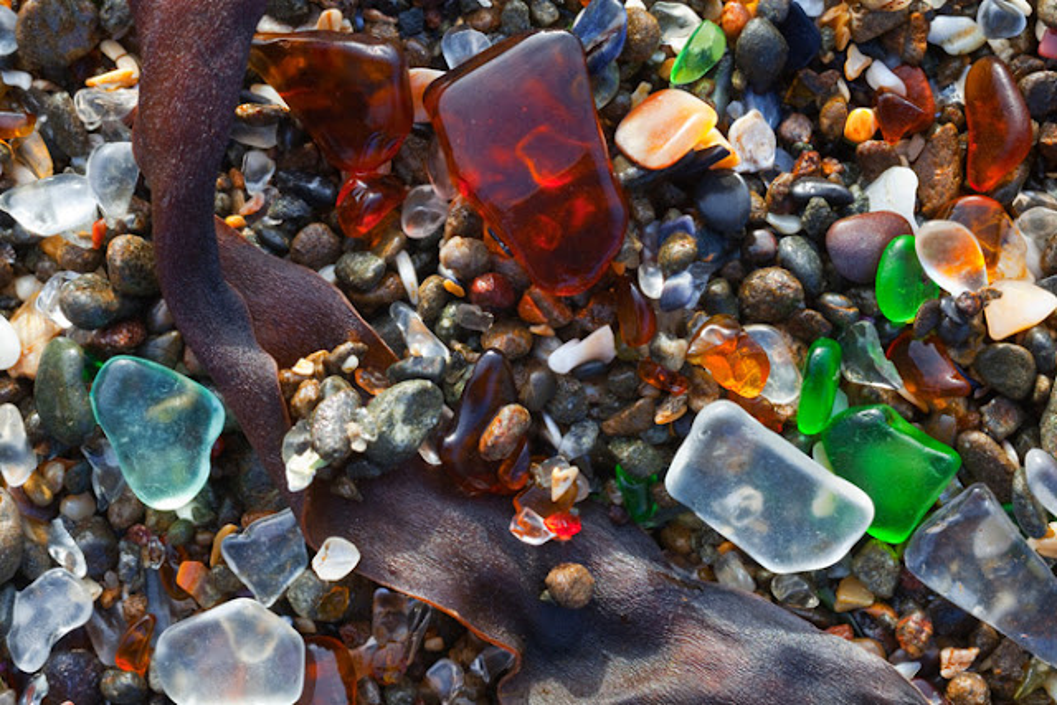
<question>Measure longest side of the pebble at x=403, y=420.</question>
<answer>1.0 centimetres.</answer>
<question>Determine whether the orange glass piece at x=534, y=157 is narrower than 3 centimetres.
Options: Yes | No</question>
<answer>Yes</answer>
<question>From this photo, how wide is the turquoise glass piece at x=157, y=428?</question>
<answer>1.3 centimetres.</answer>
